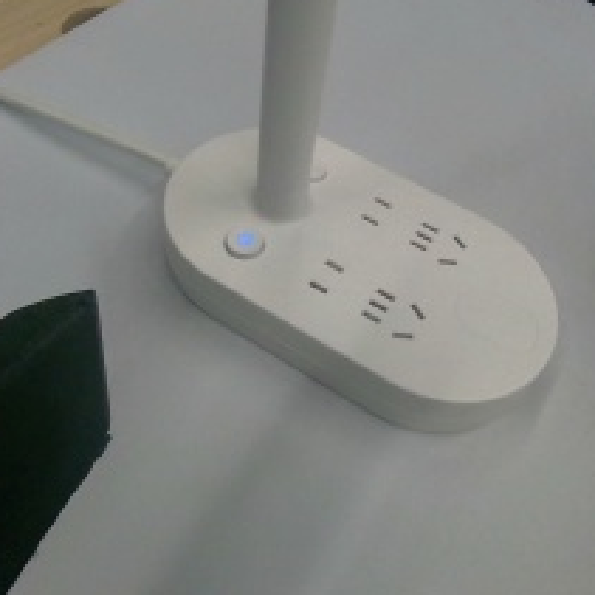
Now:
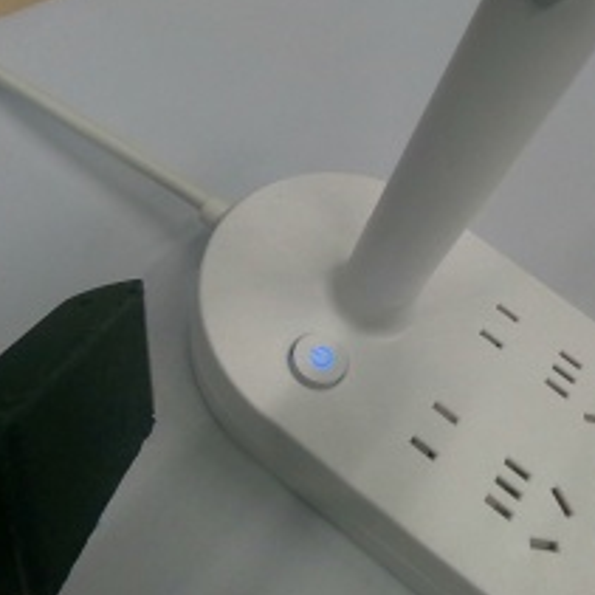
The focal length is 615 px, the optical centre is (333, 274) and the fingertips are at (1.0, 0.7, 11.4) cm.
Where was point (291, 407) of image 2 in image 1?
[227, 271]
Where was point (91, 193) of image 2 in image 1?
[90, 171]
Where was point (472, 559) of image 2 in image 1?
[351, 346]
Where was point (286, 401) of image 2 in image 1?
[223, 268]
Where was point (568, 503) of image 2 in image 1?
[422, 312]
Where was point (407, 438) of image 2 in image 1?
[307, 282]
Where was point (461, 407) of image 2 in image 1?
[345, 261]
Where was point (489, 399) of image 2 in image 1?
[366, 255]
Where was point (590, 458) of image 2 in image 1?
[441, 285]
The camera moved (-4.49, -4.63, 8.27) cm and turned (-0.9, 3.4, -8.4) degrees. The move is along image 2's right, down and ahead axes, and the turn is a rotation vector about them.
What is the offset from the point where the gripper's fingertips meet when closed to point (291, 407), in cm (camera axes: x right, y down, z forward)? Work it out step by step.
In image 1: (227, 271)
Lens distortion: small
With the camera's turn undone = (227, 271) rotated by (0.9, -3.4, 8.4) degrees = (191, 243)
Parallax in y = 243 - 407 = -164 px
Pixels from centre = 243 - 274 = -31 px
Depth = (focal length × move down - pixels from centre × move ahead) / parallax = (615 × (-4.63) - (-31) × 8.27) / (-164) = (-2847.45 - (-256.37)) / (-164) = -2591.08 / (-164) = 15.8 cm
Right of the camera = (x - centre x) × depth / focal length = (291 - 333) × 15.8 / 615 = -1.1 cm
Down from the camera = (y - centre y) × depth / focal length = (407 - 274) × 15.8 / 615 = 3.4 cm
From the fingertips = (right, down, depth) - fingertips = (-1.1, 3.4, 15.8) - (1.0, 0.7, 11.4) = (-2.1, 2.7, 4.4) cm
Between the fingers? no
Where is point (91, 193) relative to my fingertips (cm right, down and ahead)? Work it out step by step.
In image 1: (90, 171)
Lens distortion: small
With the camera's turn undone = (90, 171) rotated by (0.9, -3.4, 8.4) degrees = (65, 120)
Parallax in y = 120 - 193 = -73 px
Pixels from centre = 120 - 274 = -154 px
Depth = (focal length × move down - pixels from centre × move ahead) / parallax = (615 × (-4.63) - (-154) × 8.27) / (-73) = (-2847.45 - (-1273.58)) / (-73) = -1573.87 / (-73) = 21.6 cm
Right of the camera = (x - centre x) × depth / focal length = (91 - 333) × 21.6 / 615 = -8.5 cm
Down from the camera = (y - centre y) × depth / focal length = (193 - 274) × 21.6 / 615 = -2.8 cm
From the fingertips = (right, down, depth) - fingertips = (-8.5, -2.8, 21.6) - (1.0, 0.7, 11.4) = (-9.5, -3.5, 10.2) cm
Between the fingers? no
